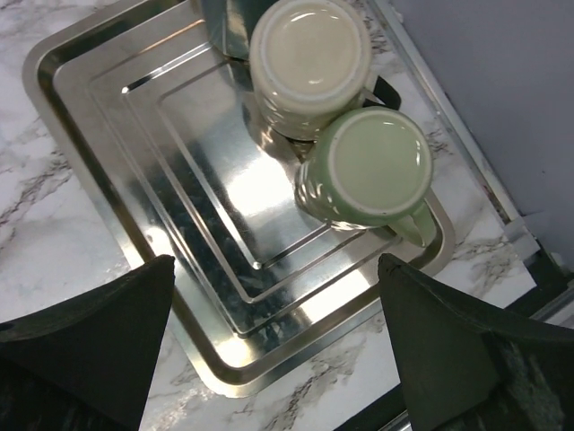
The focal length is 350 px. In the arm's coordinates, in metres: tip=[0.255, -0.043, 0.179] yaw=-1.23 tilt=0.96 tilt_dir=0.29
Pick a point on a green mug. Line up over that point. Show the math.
Green mug: at (365, 175)
Where the gripper would land: (269, 255)
Error right in the picture ≈ 0.062 m
Error up in the picture ≈ 0.053 m
Picture right, in the arm's axes = (cos(yaw), sin(yaw)) = (cos(-1.23), sin(-1.23)) = (0.334, -0.942)
Picture up, in the arm's axes = (-sin(yaw), cos(yaw)) = (0.942, 0.334)
Move = error right × picture right + error up × picture up = 0.062 × (0.334, -0.942) + 0.053 × (0.942, 0.334) = (0.071, -0.041) m
Target = tip + move = (0.255, -0.043) + (0.071, -0.041) = (0.326, -0.084) m
Distance to move = √(0.071² + (-0.041)²) = 0.082 m
Lined up to begin with (within 0.02 m)? 0.082 ≥ 0.02, so no
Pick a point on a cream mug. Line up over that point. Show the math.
Cream mug: at (309, 48)
Where the gripper would land: (269, 255)
Error right in the picture ≈ 0.027 m
Error up in the picture ≈ 0.138 m
Picture right, in the arm's axes = (cos(yaw), sin(yaw)) = (cos(-1.23), sin(-1.23)) = (0.334, -0.942)
Picture up, in the arm's axes = (-sin(yaw), cos(yaw)) = (0.942, 0.334)
Move = error right × picture right + error up × picture up = 0.027 × (0.334, -0.942) + 0.138 × (0.942, 0.334) = (0.139, 0.021) m
Target = tip + move = (0.255, -0.043) + (0.139, 0.021) = (0.394, -0.022) m
Distance to move = √(0.139² + 0.021²) = 0.141 m
Lined up to begin with (within 0.02 m)? 0.141 ≥ 0.02, so no
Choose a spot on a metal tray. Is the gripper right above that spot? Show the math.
Metal tray: at (154, 120)
Where the gripper would land: (269, 255)
Error right in the picture ≈ -0.100 m
Error up in the picture ≈ 0.119 m
Picture right, in the arm's axes = (cos(yaw), sin(yaw)) = (cos(-1.23), sin(-1.23)) = (0.334, -0.942)
Picture up, in the arm's axes = (-sin(yaw), cos(yaw)) = (0.942, 0.334)
Move = error right × picture right + error up × picture up = -0.100 × (0.334, -0.942) + 0.119 × (0.942, 0.334) = (0.079, 0.134) m
Target = tip + move = (0.255, -0.043) + (0.079, 0.134) = (0.334, 0.091) m
Distance to move = √(0.079² + 0.134²) = 0.156 m
Lined up (within 0.02 m)? 0.156 ≥ 0.02, so no
